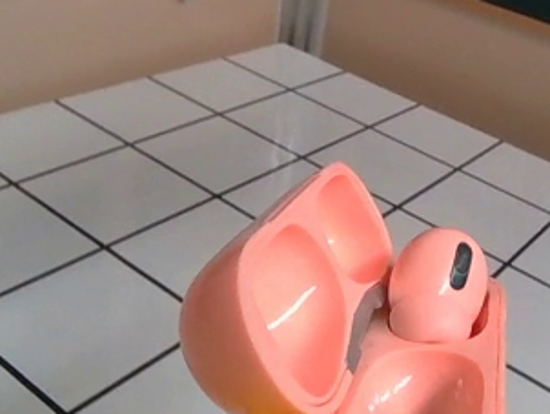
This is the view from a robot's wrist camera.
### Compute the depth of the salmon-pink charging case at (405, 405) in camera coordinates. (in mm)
approx. 91 millimeters

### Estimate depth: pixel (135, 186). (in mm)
approx. 558 millimeters

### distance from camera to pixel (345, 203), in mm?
approx. 117 millimeters

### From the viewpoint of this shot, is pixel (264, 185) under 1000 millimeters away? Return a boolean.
true

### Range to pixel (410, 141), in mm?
approx. 674 millimeters

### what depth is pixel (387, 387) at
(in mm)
approx. 93 millimeters

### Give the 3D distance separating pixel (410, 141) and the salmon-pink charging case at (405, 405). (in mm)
approx. 600 millimeters

